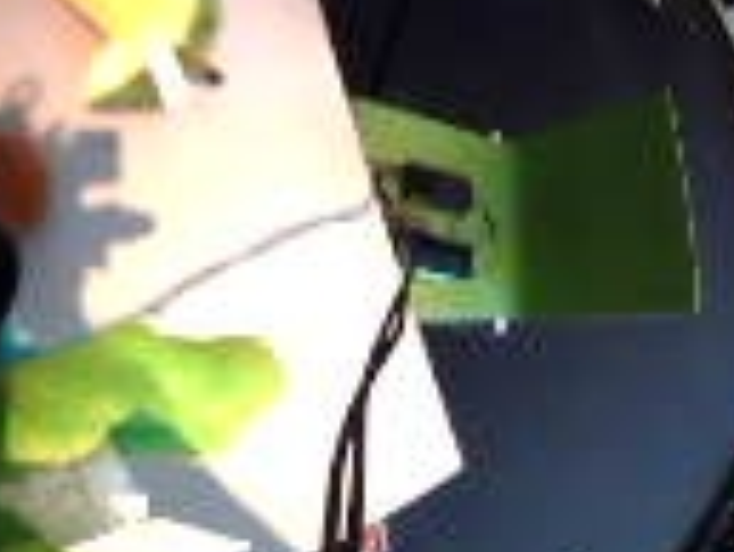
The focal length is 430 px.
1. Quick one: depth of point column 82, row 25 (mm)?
306 mm.
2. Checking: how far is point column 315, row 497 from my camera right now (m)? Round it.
0.40 m.
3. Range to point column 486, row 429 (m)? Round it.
1.42 m.
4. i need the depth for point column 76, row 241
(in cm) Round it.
31 cm.
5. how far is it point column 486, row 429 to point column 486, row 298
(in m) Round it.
0.76 m.
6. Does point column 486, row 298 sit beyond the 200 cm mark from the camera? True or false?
False.
